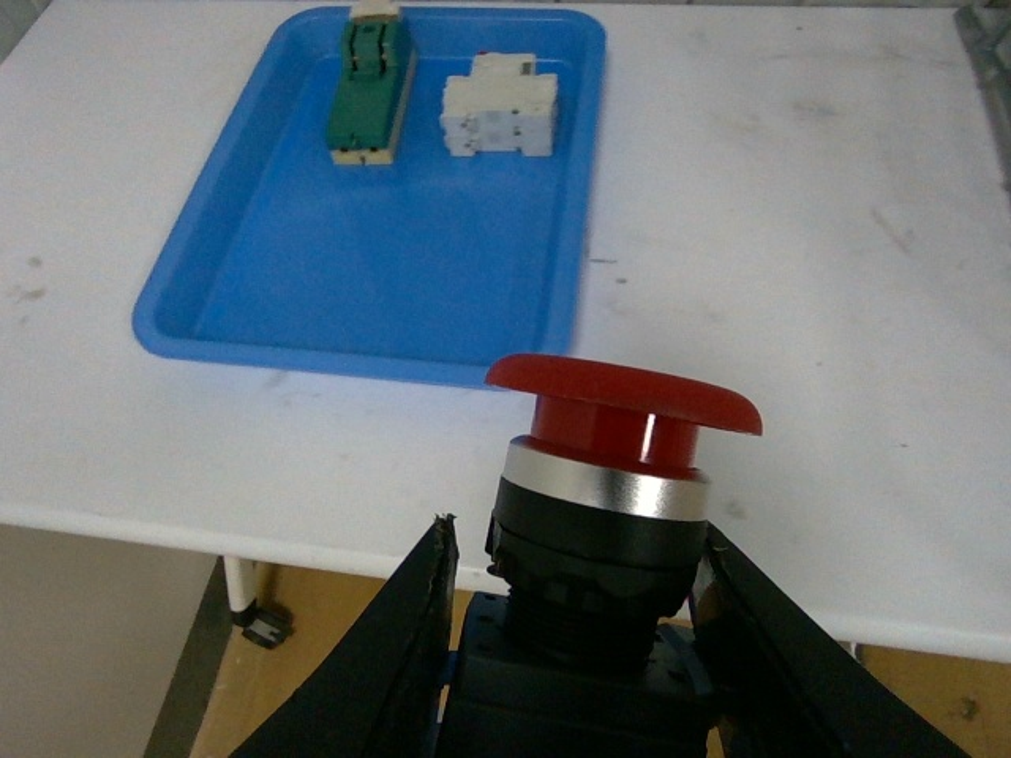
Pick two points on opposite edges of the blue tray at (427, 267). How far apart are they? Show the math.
Physical span ≈ 27.5 cm
Edges: (204, 168), (586, 205)
Span in the image = √((586 - 204)² + (205 - 168)²) = 384 px
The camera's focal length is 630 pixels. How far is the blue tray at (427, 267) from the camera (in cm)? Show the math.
Depth = focal length × physical span / span in the image = 630 × 27.5 / 384 = 45.1 cm
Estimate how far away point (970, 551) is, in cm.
31.2
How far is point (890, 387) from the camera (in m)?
0.36
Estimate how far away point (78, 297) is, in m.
0.44
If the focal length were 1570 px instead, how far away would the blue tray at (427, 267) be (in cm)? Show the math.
Depth = focal length × physical span / span in the image = 1570 × 27.5 / 384 = 112.4 cm
